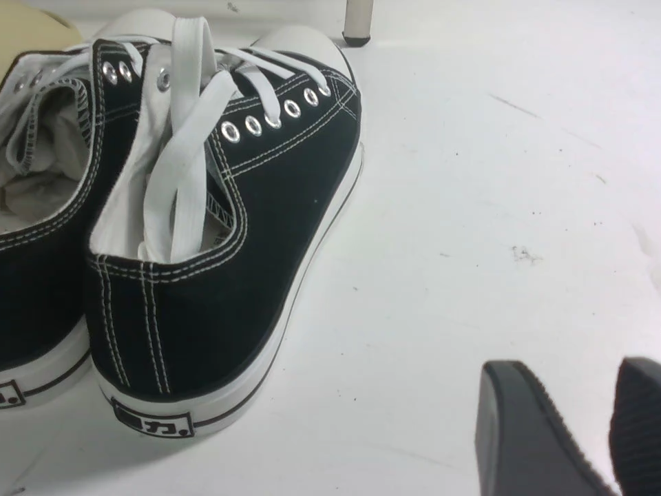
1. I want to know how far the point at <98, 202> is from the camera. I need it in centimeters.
22.3 centimeters
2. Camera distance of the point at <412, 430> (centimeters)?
24.3 centimeters
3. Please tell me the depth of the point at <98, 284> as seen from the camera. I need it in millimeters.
190 millimeters
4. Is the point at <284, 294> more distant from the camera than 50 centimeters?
No
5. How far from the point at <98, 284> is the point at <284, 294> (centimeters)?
7.9 centimeters
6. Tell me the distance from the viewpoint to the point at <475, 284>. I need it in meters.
0.305 meters
